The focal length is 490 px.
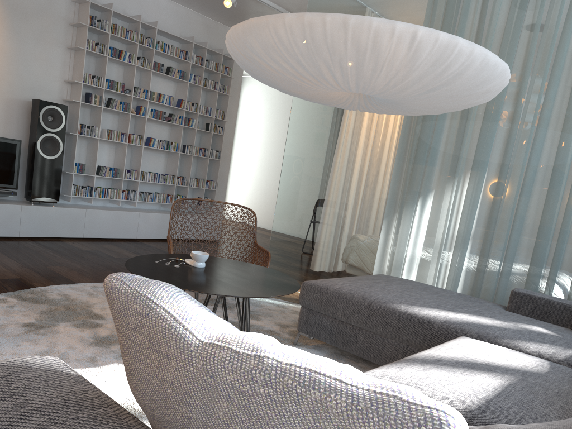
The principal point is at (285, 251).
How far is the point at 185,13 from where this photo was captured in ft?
19.5

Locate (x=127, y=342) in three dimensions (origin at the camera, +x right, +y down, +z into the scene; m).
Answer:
(-0.19, 0.11, 0.60)

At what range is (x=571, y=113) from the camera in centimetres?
303

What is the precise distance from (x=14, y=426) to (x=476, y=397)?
127cm

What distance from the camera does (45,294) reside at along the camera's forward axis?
3.16 meters

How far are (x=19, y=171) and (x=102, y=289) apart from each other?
2256 millimetres

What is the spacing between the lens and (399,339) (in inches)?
99.4

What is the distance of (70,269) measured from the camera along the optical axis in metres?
3.91

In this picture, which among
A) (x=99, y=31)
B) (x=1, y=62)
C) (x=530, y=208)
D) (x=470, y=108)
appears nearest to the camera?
(x=530, y=208)

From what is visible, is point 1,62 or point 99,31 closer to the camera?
point 1,62

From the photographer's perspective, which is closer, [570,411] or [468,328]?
[570,411]

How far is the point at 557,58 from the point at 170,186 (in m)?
4.41

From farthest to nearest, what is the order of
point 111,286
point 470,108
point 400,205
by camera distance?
1. point 400,205
2. point 470,108
3. point 111,286

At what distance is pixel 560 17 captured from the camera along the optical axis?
10.0ft

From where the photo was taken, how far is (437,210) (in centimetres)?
358

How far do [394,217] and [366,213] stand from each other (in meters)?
0.25

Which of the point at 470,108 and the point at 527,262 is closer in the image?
the point at 527,262

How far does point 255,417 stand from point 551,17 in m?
3.52

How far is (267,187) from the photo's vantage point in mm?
9105

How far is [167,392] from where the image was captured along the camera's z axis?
54cm

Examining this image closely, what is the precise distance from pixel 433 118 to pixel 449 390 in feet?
8.46

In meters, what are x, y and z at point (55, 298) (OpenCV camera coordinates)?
(-1.45, 0.30, 3.11)

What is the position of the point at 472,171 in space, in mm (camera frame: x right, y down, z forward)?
(1288, -552, 3415)
